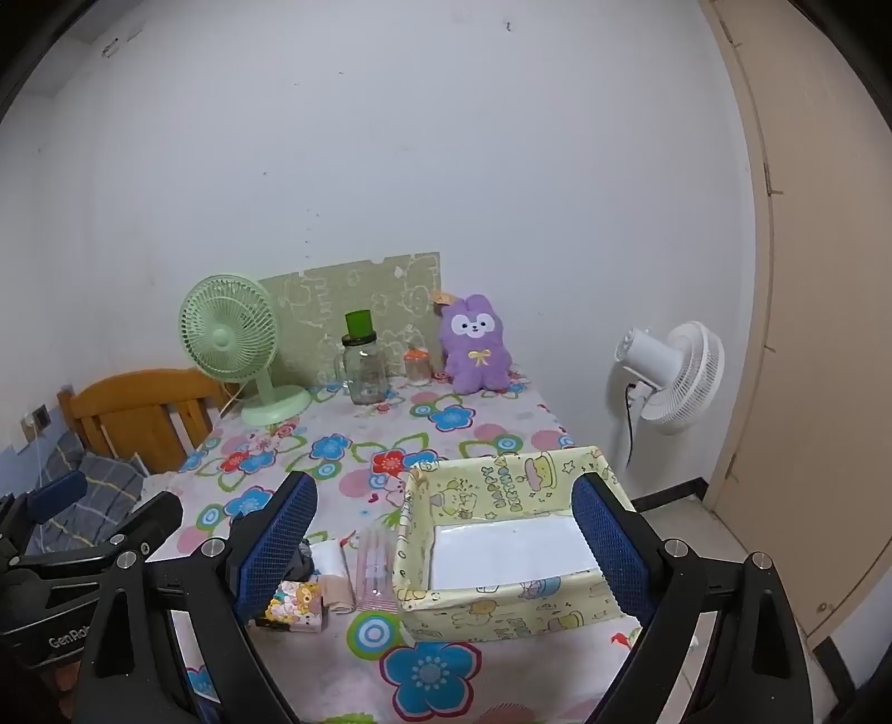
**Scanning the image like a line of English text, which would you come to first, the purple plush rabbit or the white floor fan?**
the purple plush rabbit

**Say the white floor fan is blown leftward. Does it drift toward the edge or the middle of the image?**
the middle

